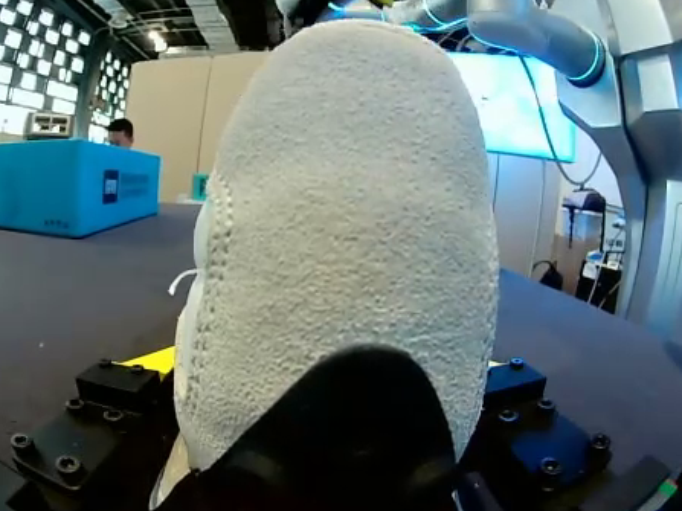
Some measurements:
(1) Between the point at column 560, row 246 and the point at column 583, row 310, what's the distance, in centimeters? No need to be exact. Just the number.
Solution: 285
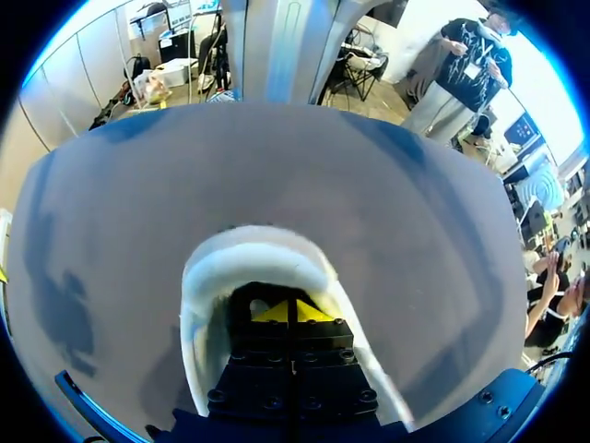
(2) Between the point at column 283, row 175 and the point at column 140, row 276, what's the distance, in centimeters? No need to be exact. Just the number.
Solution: 18
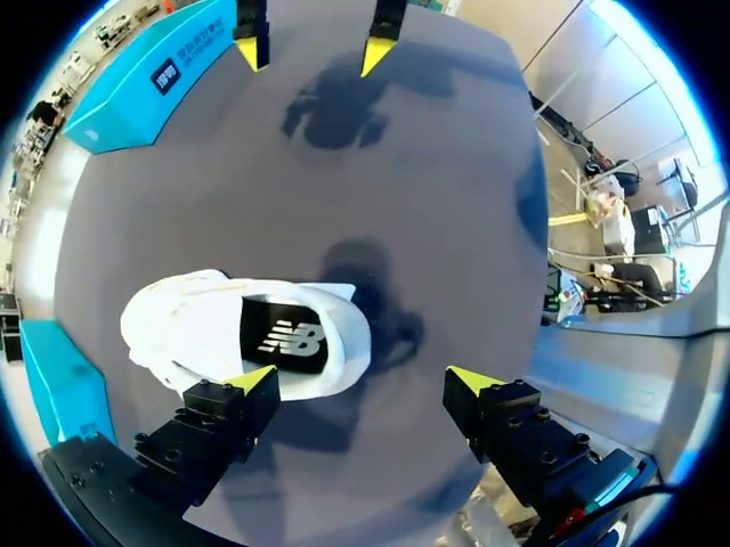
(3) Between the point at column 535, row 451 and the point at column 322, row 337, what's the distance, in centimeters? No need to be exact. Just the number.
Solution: 18
